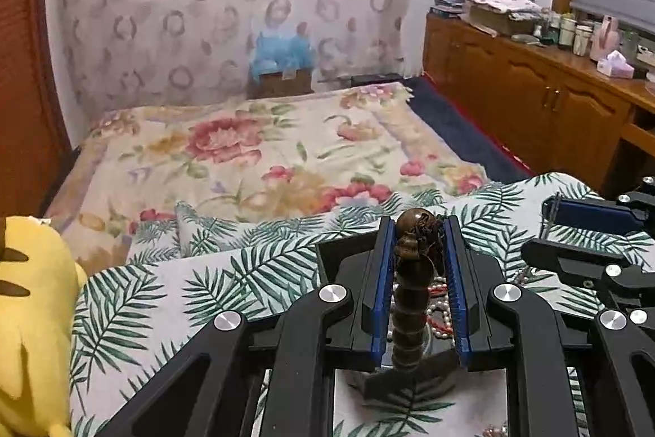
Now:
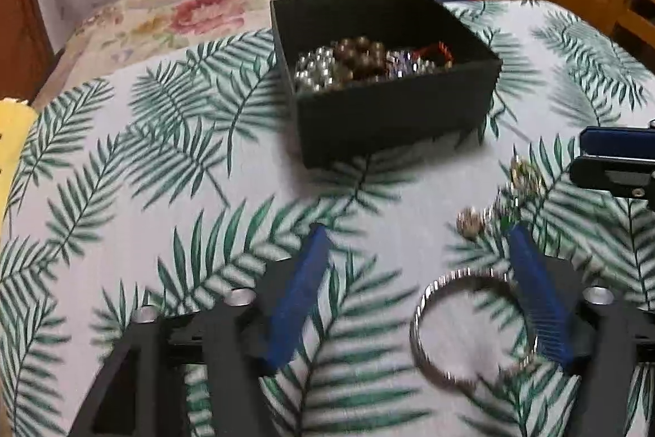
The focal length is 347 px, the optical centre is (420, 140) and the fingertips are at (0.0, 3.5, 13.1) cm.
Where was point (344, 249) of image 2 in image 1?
out of view
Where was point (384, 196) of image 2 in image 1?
[428, 418]
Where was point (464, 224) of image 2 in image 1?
[488, 435]
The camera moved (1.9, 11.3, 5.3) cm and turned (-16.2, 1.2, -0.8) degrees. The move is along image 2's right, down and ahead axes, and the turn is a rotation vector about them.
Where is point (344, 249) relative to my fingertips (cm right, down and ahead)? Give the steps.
In image 1: out of view, so can't triangulate
Depth by eye ≈ 16.7 cm
Right of the camera ≈ -3.9 cm
Down from the camera ≈ 5.5 cm
From the fingertips = (right, down, depth) - fingertips = (-3.9, 5.5, 16.7) - (0.0, 3.5, 13.1) = (-3.9, 2.0, 3.6) cm
Between the fingers? no
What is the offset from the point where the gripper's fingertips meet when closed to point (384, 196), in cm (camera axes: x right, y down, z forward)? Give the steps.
In image 1: (428, 418)
Lens distortion: too large to triangulate
Depth by eye ≈ 19.4 cm
Right of the camera = (x - centre x) * depth / focal length = (384 - 420) * 19.4 / 347 = -2.0 cm
Down from the camera = (y - centre y) * depth / focal length = (196 - 140) * 19.4 / 347 = 3.1 cm
From the fingertips = (right, down, depth) - fingertips = (-2.0, 3.1, 19.4) - (0.0, 3.5, 13.1) = (-2.0, -0.4, 6.3) cm
Between the fingers? no
